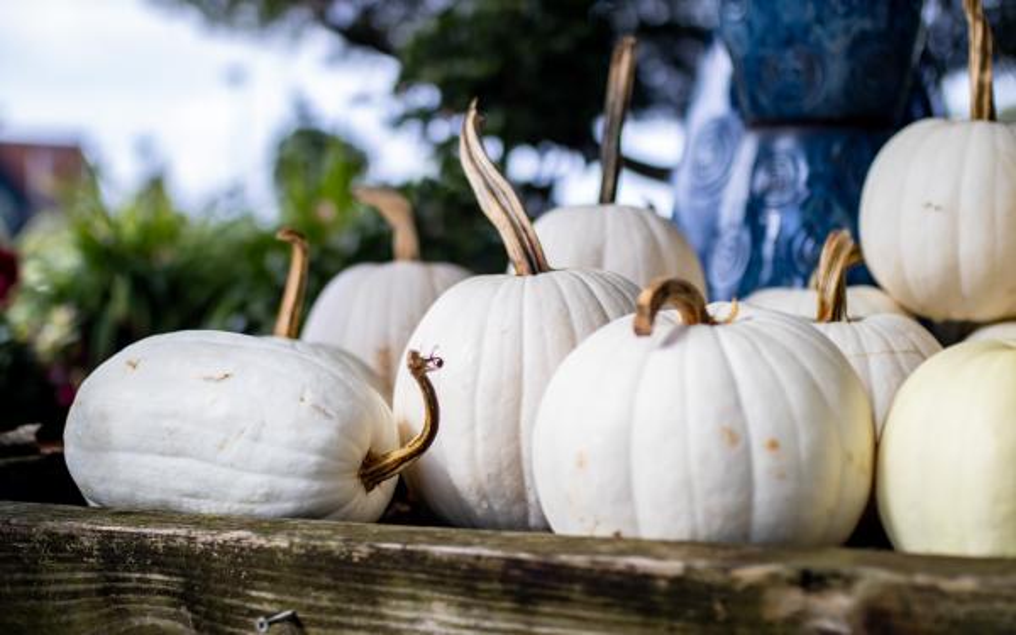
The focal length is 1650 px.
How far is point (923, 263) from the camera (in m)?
1.340
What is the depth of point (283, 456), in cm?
111.7
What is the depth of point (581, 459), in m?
1.013
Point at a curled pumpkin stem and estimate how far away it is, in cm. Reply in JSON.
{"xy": [500, 200], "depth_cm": 121.6}
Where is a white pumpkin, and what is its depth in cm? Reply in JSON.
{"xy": [500, 361], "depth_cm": 115.2}
